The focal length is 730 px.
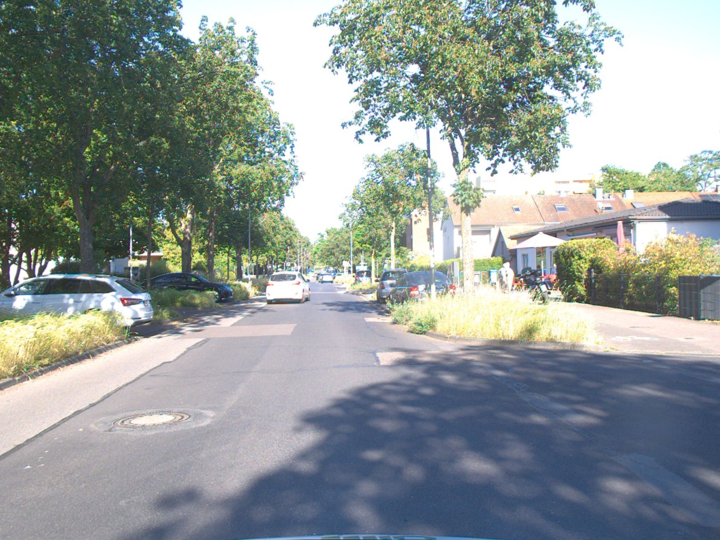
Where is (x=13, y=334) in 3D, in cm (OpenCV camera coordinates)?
(-528, 93, 1095)

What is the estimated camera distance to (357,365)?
37.1ft

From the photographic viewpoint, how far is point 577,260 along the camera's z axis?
26.5 metres

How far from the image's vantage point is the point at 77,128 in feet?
66.6

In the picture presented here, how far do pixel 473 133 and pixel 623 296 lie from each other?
8.09 m

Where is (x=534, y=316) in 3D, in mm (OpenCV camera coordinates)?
(3713, 929, 15553)

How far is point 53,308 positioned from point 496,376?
29.6 ft

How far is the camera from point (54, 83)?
54.0 ft

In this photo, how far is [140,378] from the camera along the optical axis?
10.5 metres

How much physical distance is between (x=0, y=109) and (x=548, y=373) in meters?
13.7

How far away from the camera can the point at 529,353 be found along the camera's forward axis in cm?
1298

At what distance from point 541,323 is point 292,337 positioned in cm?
540

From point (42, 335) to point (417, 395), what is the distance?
6.78 meters

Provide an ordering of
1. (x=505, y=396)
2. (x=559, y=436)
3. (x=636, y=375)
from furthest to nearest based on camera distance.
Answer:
(x=636, y=375)
(x=505, y=396)
(x=559, y=436)

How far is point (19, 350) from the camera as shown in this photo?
1122cm

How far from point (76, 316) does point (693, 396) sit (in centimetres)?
1144

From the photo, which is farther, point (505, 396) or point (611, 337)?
point (611, 337)

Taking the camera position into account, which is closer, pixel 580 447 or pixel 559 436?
pixel 580 447

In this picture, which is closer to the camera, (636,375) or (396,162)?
(636,375)

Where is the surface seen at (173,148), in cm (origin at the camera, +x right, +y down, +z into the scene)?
(-697, -435, 2701)

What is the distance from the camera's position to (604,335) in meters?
15.3

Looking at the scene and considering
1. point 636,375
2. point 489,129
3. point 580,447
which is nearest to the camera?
point 580,447

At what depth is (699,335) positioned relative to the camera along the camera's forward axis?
48.6 ft
